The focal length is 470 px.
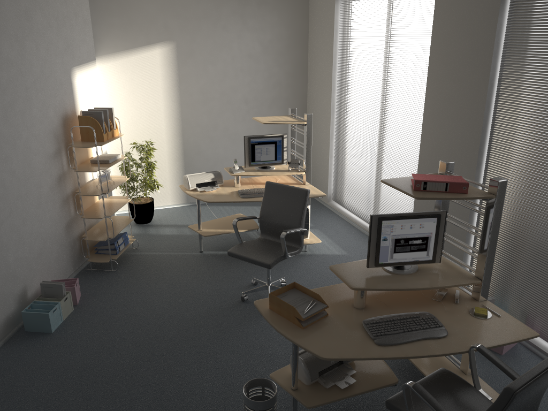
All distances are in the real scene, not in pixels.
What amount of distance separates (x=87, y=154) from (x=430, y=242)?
12.2 feet

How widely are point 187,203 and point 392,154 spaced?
3191 mm

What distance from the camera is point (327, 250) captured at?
561 cm

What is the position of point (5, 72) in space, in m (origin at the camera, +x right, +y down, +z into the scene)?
(-2.19, -1.08, 3.87)

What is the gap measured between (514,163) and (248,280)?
8.88 ft

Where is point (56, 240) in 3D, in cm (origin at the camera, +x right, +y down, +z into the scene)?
(-215, 35, 470)

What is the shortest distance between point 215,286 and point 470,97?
2.98m

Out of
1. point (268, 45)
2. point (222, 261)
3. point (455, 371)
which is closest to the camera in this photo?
point (455, 371)

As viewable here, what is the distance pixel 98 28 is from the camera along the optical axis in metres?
5.98

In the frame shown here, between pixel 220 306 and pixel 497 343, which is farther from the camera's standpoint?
pixel 220 306

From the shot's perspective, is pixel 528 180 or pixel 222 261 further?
pixel 222 261

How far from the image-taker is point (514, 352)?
3.80 meters

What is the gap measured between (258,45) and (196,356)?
461cm

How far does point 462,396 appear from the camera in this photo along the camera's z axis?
2.59 metres

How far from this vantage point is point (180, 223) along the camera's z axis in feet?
21.1

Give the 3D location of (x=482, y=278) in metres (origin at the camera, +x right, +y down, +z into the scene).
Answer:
(1.36, 0.48, 3.09)

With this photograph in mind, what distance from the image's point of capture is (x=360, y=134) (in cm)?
607

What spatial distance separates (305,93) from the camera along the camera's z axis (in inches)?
286

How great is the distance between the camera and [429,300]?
3.16 meters

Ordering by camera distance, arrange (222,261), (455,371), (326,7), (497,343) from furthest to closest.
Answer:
(326,7) > (222,261) > (455,371) > (497,343)

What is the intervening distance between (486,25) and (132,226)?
4.72 meters

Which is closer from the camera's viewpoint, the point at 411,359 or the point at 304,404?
the point at 304,404

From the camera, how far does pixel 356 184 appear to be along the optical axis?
249 inches
